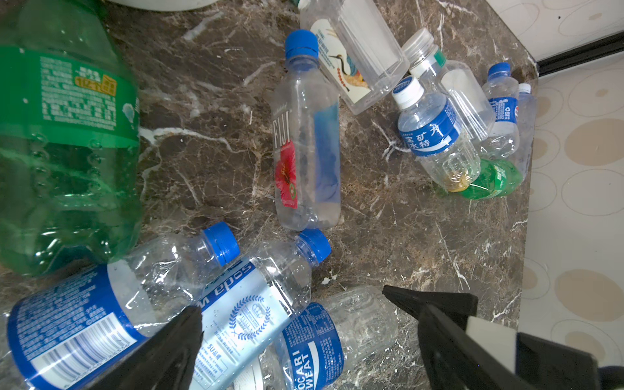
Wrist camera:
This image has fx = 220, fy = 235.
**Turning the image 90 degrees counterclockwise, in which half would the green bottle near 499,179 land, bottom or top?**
top

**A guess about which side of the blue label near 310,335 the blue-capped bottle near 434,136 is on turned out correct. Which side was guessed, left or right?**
right

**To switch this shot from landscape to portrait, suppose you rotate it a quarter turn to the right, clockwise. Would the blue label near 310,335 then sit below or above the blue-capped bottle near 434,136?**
above

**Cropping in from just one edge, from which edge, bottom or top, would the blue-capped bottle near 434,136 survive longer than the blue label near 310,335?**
bottom

